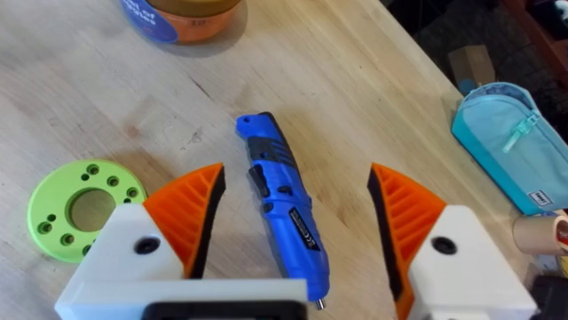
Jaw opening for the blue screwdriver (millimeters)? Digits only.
54
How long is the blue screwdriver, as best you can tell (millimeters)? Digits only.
204
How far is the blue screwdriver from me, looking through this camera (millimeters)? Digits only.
329
